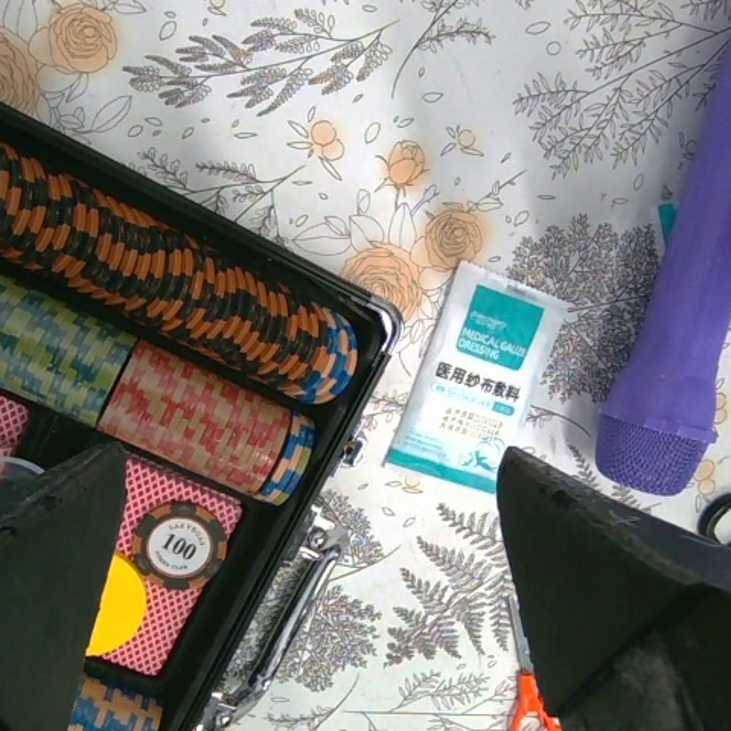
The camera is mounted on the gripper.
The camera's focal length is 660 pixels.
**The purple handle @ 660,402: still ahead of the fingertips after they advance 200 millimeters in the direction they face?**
No.

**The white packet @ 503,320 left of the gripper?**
No.

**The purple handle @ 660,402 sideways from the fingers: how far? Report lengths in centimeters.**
15.2 centimeters to the right.

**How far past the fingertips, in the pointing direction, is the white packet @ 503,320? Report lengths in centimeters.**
Approximately 13.2 centimeters.

